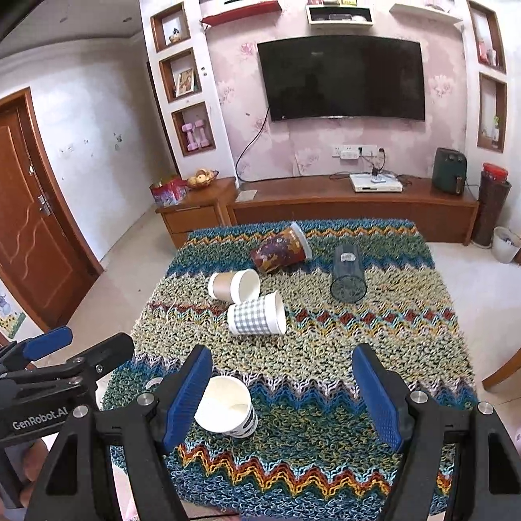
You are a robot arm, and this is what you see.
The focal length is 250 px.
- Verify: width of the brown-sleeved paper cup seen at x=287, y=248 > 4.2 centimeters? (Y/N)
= Y
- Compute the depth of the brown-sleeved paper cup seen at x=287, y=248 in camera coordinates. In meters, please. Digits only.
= 0.501
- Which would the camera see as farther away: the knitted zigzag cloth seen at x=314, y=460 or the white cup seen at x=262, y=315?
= white cup
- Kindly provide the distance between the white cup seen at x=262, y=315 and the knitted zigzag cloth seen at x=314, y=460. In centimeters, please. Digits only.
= 22.9
